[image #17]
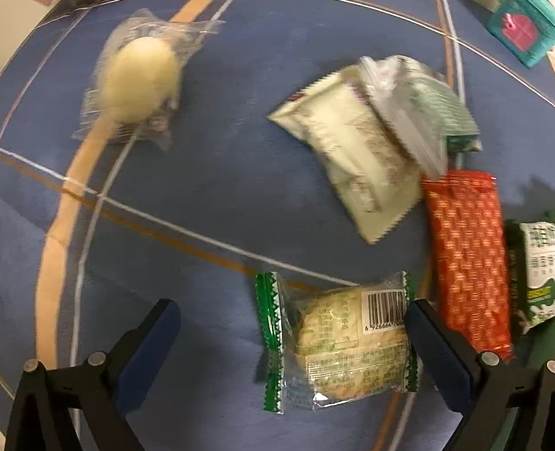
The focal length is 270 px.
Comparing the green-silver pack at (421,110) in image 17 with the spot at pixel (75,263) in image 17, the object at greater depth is the spot at pixel (75,263) in image 17.
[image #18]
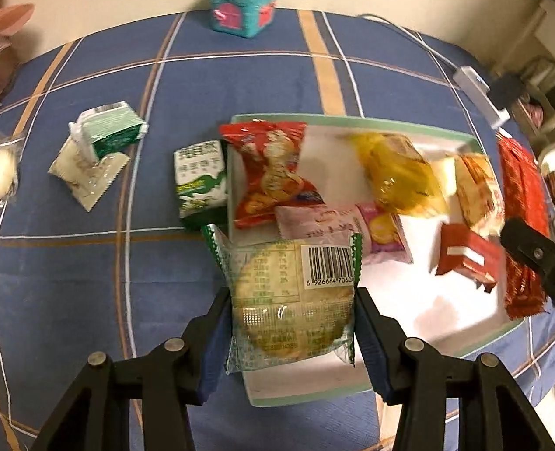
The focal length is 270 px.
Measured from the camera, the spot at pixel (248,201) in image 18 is 0.206 m away.
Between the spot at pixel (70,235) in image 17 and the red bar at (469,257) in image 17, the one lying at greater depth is the spot at pixel (70,235) in image 17.
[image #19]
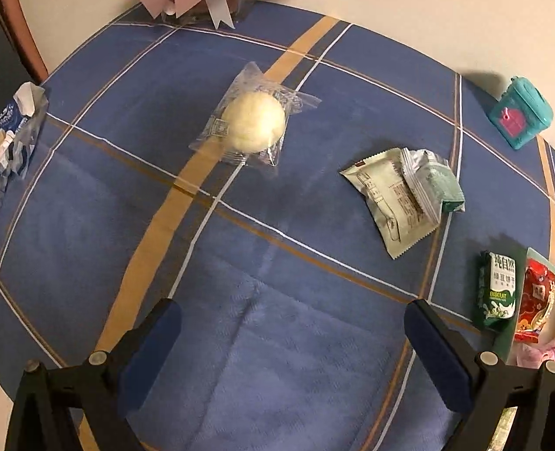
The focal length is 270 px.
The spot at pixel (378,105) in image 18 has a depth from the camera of 0.285 m.
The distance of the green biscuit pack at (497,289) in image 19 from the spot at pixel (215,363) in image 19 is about 0.247 m.
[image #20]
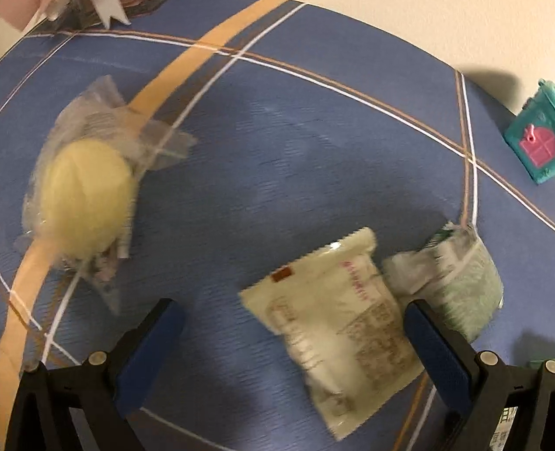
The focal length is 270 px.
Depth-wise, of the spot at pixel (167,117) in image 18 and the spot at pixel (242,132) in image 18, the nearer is the spot at pixel (242,132) in image 18.
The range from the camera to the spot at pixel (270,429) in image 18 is 0.168 m.
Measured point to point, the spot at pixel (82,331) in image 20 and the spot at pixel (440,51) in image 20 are 0.399 m apart.
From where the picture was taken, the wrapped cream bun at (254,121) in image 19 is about 0.208 m away.
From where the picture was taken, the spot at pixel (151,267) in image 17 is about 0.130 m away.
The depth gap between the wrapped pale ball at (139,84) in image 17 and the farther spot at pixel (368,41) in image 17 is 0.036 m.
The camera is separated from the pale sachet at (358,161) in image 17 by 0.121 m.
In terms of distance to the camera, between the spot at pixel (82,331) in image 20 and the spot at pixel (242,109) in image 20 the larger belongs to the spot at pixel (242,109) in image 20.
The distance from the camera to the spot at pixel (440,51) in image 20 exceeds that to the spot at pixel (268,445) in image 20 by 0.126 m.
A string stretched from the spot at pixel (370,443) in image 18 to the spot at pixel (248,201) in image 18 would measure 0.235 m.
